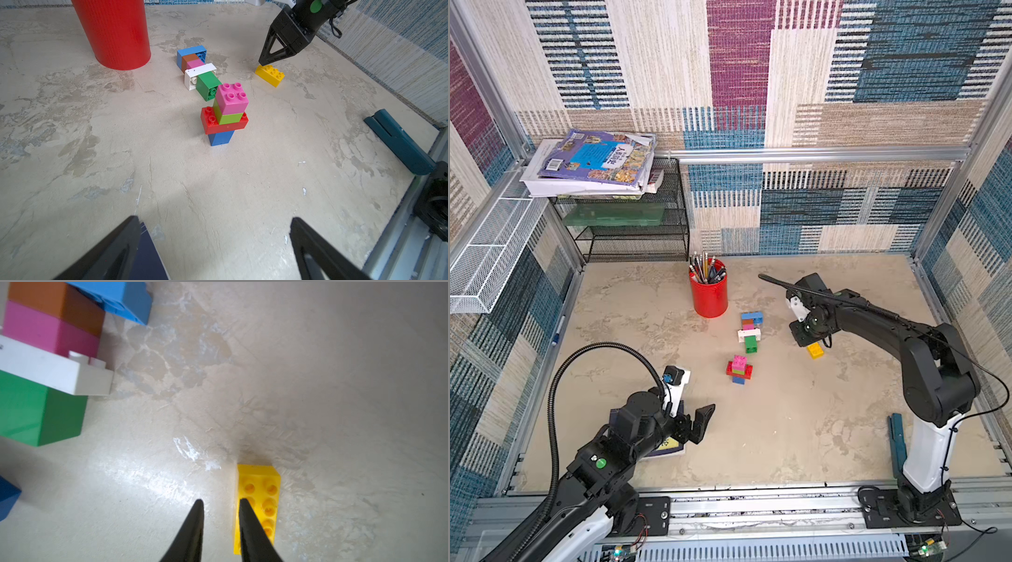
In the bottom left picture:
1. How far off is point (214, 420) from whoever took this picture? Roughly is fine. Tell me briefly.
In this image, the depth of point (214, 420) is roughly 13 cm.
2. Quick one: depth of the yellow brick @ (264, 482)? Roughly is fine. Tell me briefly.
The camera is separated from the yellow brick @ (264, 482) by 12 cm.
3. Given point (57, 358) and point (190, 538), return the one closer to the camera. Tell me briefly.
Comparing point (57, 358) with point (190, 538), the nearer to the camera is point (190, 538).
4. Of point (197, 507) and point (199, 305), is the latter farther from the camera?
Yes.
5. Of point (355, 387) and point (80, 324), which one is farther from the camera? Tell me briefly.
Of point (80, 324) and point (355, 387), the camera is farther from point (355, 387).
